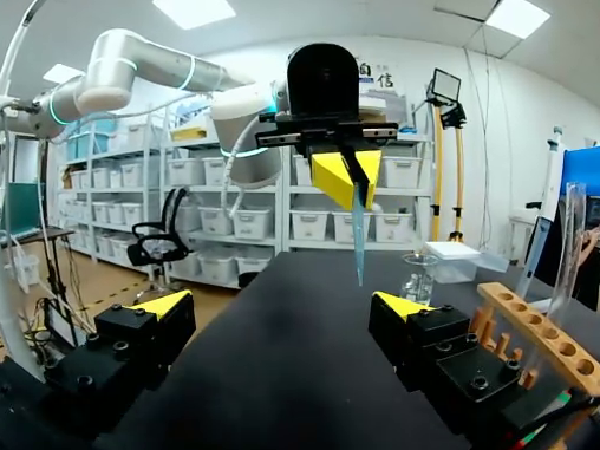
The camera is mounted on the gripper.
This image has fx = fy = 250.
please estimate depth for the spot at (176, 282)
2.24 metres

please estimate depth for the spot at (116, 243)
2.31 metres

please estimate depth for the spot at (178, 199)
1.68 metres

